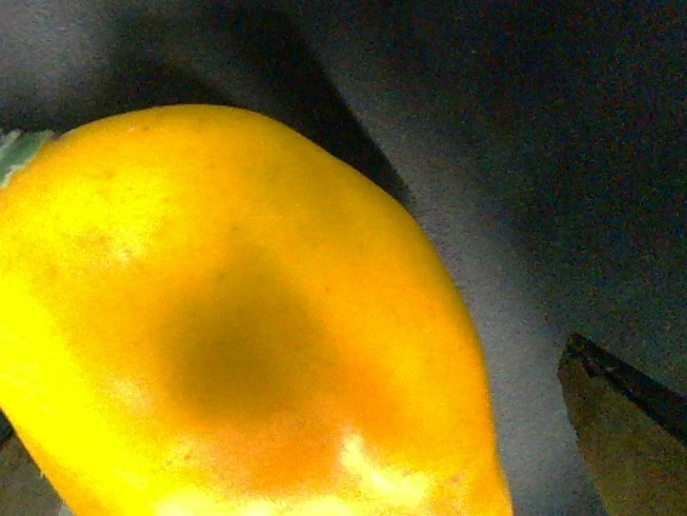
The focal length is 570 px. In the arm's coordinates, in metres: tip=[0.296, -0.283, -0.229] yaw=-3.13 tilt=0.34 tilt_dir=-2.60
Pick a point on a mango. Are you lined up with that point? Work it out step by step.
Mango: at (237, 358)
Where the gripper would land: (312, 348)
Gap right in the image: about -0.019 m
Gap up in the image: about 0.017 m
Image right, in the arm's axes = (cos(yaw), sin(yaw)) = (cos(-3.13), sin(-3.13)) = (-1.000, -0.012)
Image up, in the arm's axes = (-sin(yaw), cos(yaw)) = (0.012, -1.000)
Move = gap right * image right + gap up * image up = -0.019 * (-1.000, -0.012) + 0.017 * (0.012, -1.000) = (0.019, -0.017) m
New position = tip + move = (0.296, -0.283) + (0.019, -0.017) = (0.315, -0.300) m
Distance to move = sqrt(0.019^2 + (-0.017)^2) = 0.025 m
Lined up (within 0.02 m)? 0.025 >= 0.02, so no
